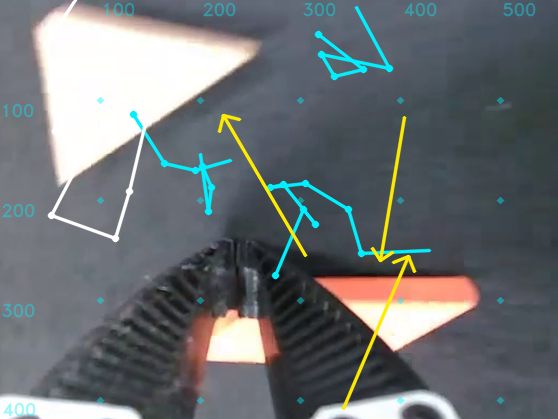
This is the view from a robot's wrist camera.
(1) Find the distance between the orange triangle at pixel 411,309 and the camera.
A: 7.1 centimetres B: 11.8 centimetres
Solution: B
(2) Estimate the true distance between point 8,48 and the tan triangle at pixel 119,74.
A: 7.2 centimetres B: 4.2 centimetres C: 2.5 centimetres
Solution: C
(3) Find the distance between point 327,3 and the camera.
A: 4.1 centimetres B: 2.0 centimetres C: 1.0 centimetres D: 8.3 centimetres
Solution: D
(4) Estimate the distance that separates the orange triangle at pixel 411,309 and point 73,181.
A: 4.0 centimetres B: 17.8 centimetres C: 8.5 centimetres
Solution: C
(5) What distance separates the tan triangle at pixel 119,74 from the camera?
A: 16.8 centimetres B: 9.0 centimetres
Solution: B
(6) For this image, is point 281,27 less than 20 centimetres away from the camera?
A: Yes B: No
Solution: A
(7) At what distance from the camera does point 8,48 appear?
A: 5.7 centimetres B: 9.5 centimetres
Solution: B
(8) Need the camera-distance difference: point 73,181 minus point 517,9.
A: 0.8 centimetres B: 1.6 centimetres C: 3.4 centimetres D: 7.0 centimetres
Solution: C
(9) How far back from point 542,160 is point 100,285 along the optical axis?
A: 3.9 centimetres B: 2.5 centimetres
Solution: A
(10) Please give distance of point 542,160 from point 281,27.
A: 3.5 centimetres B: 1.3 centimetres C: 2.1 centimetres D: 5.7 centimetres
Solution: D
